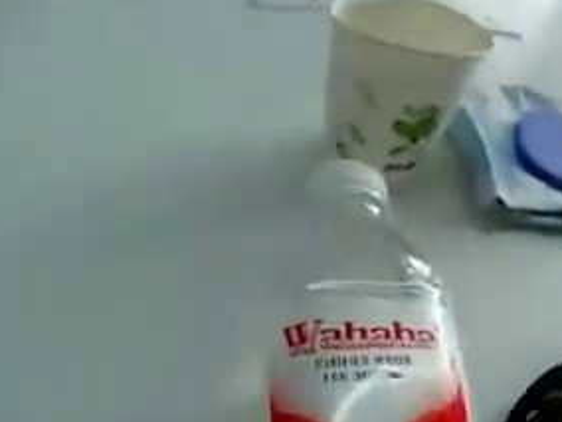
The white table at (38, 211) closer than 4 in to the lens? nope
The paper cup at (398, 72) closer than 8 in to the lens? yep
The surface at (483, 177) closer than 10 in to the lens? yep
The surface at (491, 349) closer than 10 in to the lens? yep
The surface at (398, 264) closer than 2 in to the lens? nope
The surface at (161, 201) closer than 3 in to the lens? nope
